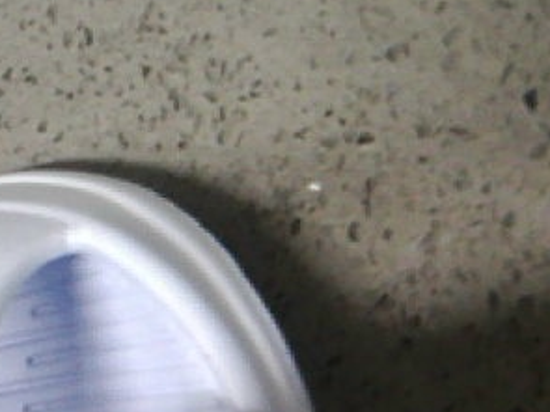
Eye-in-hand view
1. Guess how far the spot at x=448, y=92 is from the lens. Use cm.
The camera sees the spot at x=448, y=92 at a depth of 14.3 cm.
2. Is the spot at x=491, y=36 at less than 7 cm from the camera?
No.
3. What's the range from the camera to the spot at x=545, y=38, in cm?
In this image, the depth of the spot at x=545, y=38 is roughly 13.7 cm.
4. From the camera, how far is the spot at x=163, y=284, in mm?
The camera is separated from the spot at x=163, y=284 by 131 mm.
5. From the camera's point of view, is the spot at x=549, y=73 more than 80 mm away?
Yes.
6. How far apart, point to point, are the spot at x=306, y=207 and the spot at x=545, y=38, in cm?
The spot at x=545, y=38 lies at a distance from the spot at x=306, y=207 of about 4.5 cm.
